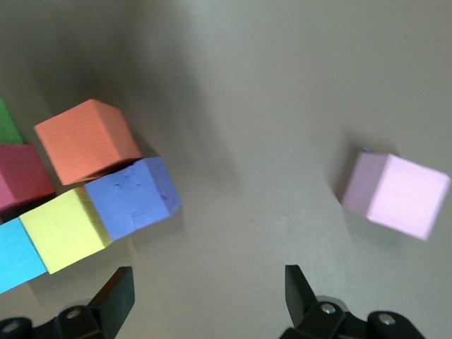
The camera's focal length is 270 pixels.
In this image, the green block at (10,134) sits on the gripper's left.
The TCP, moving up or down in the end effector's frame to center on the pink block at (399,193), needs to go 0.028 metres up.
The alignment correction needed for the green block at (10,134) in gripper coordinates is 0.224 metres to the left and 0.083 metres up.
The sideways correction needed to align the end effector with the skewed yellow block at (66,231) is 0.136 metres to the left.
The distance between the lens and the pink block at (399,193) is 0.250 metres.
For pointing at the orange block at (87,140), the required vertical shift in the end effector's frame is up.
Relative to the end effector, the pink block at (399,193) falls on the right.
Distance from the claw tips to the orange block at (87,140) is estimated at 0.163 metres.
